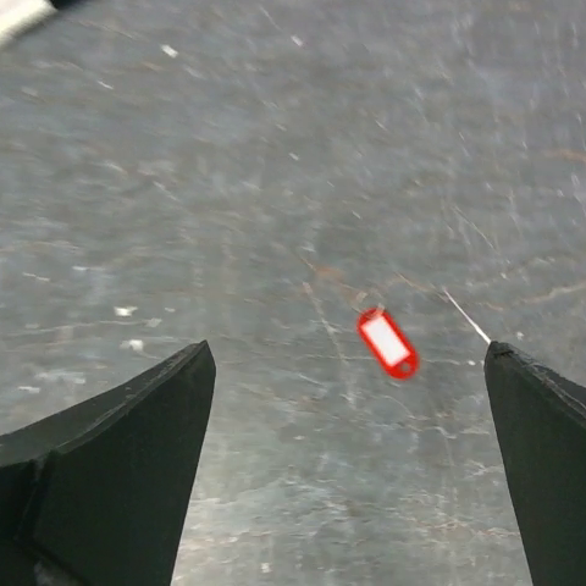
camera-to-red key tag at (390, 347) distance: 32.7cm
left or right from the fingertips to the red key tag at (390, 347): right
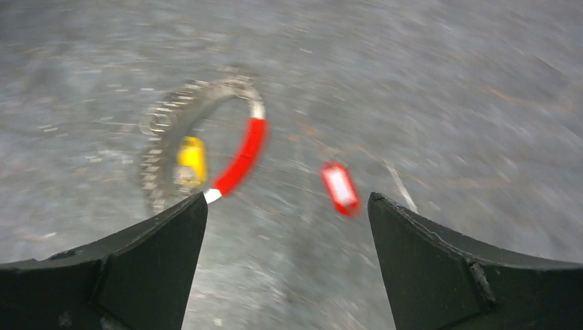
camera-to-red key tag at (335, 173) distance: 26.2cm
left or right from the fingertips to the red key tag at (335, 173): right
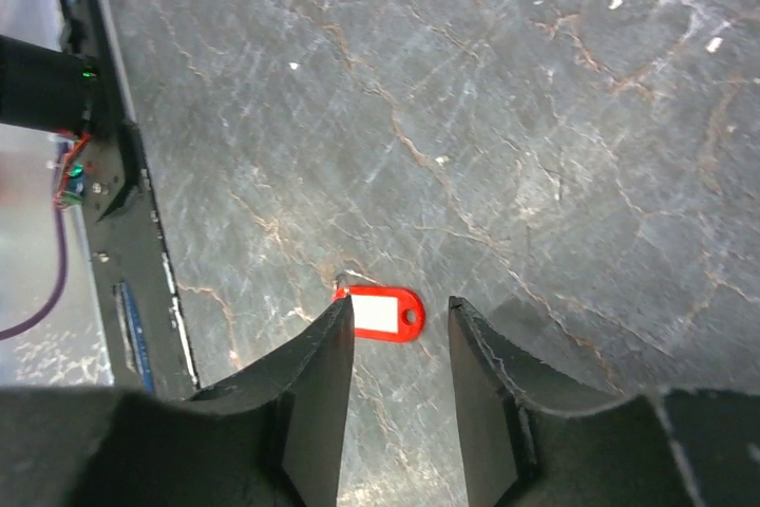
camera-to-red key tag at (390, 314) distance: 18.5cm
